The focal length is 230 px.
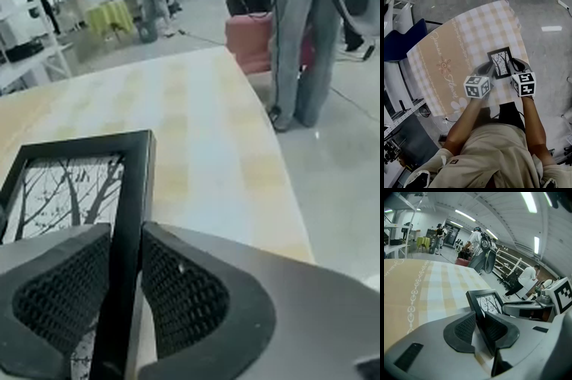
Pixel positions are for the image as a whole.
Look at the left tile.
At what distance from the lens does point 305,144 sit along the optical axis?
122.4 centimetres

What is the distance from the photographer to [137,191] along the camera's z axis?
4.97 inches

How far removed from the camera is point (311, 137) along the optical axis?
4.104ft

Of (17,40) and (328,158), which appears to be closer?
(328,158)

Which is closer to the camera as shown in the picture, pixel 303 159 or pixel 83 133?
pixel 83 133

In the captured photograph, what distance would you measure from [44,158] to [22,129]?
8.11 inches

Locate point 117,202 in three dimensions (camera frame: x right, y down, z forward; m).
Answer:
(-0.039, 0.008, 0.125)

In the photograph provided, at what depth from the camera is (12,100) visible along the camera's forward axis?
1.169 ft

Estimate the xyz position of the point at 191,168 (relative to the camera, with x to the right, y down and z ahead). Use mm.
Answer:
(1, -17, 191)

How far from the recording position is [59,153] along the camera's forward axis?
0.142 metres

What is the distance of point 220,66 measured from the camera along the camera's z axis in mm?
301

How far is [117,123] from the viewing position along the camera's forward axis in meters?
0.247

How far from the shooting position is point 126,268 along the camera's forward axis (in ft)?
0.369

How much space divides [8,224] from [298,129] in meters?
1.433

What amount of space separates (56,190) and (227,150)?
0.138m

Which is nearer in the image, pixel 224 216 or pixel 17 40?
pixel 224 216

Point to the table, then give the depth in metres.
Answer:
(213, 138), 0.210 metres

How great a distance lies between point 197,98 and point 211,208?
0.472 feet
